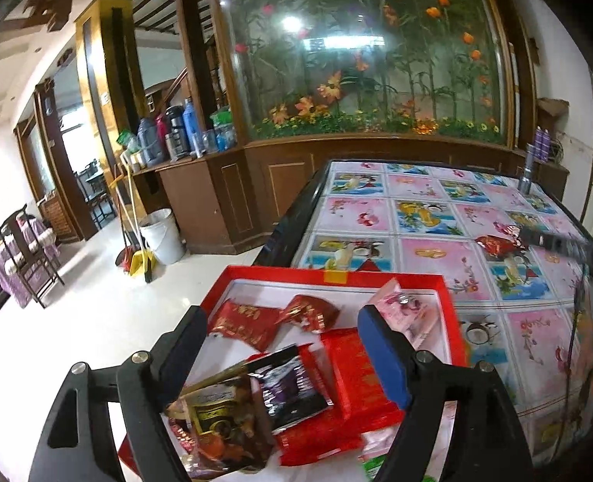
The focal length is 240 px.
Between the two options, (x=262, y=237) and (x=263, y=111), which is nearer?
(x=263, y=111)

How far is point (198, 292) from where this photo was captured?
140.5cm

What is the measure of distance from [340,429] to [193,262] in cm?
175.2

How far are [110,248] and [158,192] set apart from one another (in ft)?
3.469

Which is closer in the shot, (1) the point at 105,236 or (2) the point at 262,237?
(2) the point at 262,237

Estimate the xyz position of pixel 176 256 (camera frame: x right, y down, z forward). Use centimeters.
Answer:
(-93.7, 12.1, 170.6)

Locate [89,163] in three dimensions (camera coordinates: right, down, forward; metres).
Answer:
(-3.796, -1.471, 2.971)

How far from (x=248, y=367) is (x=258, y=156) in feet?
4.606

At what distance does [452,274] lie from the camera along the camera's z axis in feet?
0.920

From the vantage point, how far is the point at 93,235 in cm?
256.8

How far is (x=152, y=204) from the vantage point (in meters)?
1.759

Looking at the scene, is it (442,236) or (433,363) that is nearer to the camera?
(433,363)

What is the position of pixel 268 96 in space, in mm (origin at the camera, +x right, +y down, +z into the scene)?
(-156, -878, 1257)

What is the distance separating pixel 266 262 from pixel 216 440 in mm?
272

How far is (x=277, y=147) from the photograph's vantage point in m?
1.356

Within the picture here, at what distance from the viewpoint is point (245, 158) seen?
1.427 m

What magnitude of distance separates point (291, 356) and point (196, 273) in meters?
1.577

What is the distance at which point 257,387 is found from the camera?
0.153 meters

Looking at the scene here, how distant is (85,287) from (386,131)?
275.1 centimetres

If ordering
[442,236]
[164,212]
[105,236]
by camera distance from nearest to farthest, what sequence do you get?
[442,236] < [164,212] < [105,236]

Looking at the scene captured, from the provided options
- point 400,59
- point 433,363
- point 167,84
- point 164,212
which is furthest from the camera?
point 167,84

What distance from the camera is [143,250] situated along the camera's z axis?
5.335ft

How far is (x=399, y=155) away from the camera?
4.097 feet
